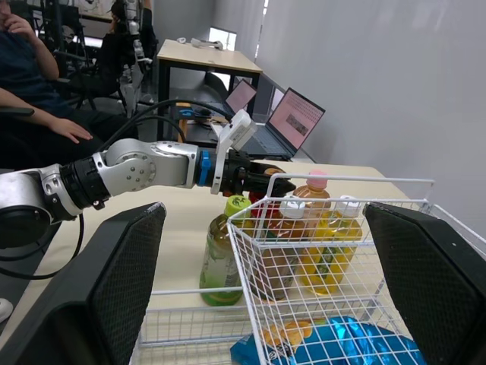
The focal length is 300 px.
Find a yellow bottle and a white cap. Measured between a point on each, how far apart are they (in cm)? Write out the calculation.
Yellow bottle: pixel (323, 269), depth ≈ 42.7 cm
White cap: pixel (292, 209), depth ≈ 34.0 cm
Gap in the image plane ≈ 11.1 cm
Depth gap = 42.7 - 34.0 = 8.7 cm
Total distance = sqrt(gap in the image plane^2 + depth gap^2) = sqrt(11.1^2 + 8.7^2) = 14.1 cm
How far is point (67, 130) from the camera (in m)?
1.034
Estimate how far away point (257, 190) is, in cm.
39.2
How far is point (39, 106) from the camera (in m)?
1.075
